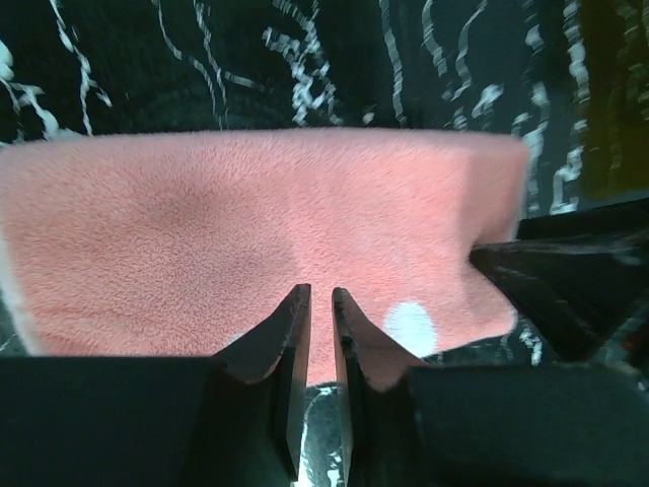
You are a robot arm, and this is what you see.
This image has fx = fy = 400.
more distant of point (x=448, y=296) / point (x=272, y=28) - point (x=448, y=296)
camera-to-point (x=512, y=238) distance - 9.4 inches
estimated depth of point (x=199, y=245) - 6.4 inches
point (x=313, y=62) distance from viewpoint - 7.3 inches
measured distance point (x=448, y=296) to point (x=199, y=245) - 5.3 inches
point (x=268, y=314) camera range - 7.0 inches
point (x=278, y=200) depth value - 6.7 inches
